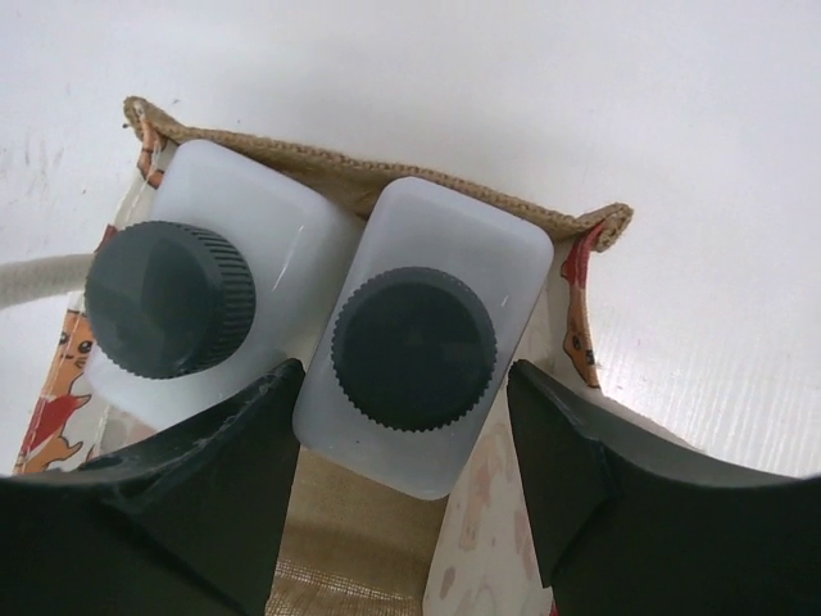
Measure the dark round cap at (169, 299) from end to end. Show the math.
Real size ~ 3.6 cm
Edge pixels: (85, 299), (254, 299)
Size in pixels = 254 - 85 = 169 px
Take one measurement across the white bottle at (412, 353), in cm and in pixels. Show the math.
Real size ~ 7.3 cm
Edge pixels: (361, 474), (478, 201)
Size in pixels = sqrt((478 - 361)**2 + (474 - 201)**2) = 297 px
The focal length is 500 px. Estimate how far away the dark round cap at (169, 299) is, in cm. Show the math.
Distance = focal length * real size / size in pixels = 500 * 3.6 / 169 = 10.7 cm
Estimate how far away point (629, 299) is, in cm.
27.2
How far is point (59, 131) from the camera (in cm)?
29.5
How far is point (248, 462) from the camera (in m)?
0.098
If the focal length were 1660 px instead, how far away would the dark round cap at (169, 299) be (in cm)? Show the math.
Distance = focal length * real size / size in pixels = 1660 * 3.6 / 169 = 35.4 cm
